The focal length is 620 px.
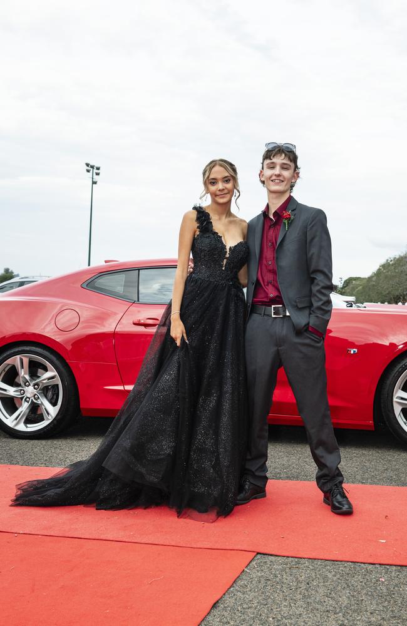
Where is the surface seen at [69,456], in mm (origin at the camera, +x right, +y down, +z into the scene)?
(-939, 1009, 4359)

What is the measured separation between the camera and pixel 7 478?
3.82 metres

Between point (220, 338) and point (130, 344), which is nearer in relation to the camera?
point (220, 338)

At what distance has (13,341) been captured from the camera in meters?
4.89

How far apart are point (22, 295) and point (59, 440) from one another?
1.21m

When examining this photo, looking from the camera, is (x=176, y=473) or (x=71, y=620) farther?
(x=176, y=473)

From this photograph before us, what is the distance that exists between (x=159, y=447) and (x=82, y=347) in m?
1.67

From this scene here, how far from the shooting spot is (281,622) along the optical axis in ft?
6.98

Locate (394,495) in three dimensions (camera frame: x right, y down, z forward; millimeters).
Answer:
(1071, 1022, 3477)

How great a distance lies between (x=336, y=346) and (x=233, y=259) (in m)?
1.31

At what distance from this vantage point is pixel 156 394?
3.39 metres

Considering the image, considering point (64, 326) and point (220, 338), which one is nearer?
point (220, 338)

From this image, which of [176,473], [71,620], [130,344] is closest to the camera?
[71,620]

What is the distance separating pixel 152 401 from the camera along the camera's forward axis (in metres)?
3.38

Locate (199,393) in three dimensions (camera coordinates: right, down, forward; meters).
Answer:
(-0.02, 0.44, 3.42)

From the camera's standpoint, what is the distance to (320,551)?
2715 mm

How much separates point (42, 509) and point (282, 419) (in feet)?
6.13

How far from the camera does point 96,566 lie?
2.54 m

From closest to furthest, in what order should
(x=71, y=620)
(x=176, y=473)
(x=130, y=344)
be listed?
1. (x=71, y=620)
2. (x=176, y=473)
3. (x=130, y=344)

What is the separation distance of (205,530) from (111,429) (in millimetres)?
831

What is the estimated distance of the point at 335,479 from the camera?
10.9 feet

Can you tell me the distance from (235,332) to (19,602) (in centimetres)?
174

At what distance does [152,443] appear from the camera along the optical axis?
3.31m
